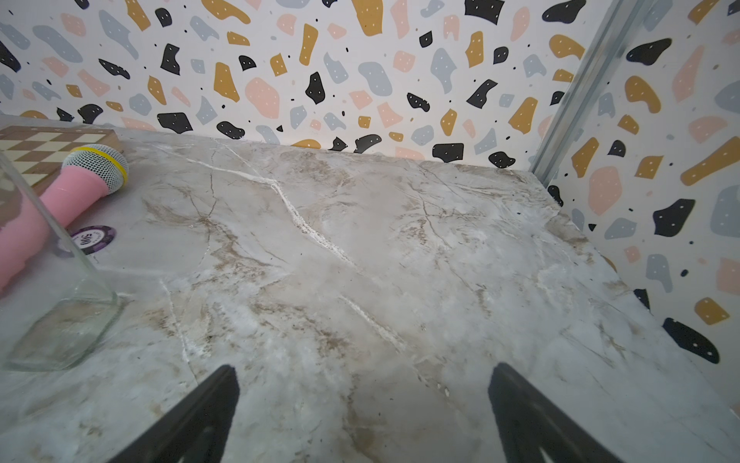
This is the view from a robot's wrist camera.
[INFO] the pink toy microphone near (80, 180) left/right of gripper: left
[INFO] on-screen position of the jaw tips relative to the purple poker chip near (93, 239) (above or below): below
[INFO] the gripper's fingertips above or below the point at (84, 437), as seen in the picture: above
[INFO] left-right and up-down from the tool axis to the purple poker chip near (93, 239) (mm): 265 to the left, then 32 down
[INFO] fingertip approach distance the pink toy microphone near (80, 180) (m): 0.191
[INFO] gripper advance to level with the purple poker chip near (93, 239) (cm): 15.6
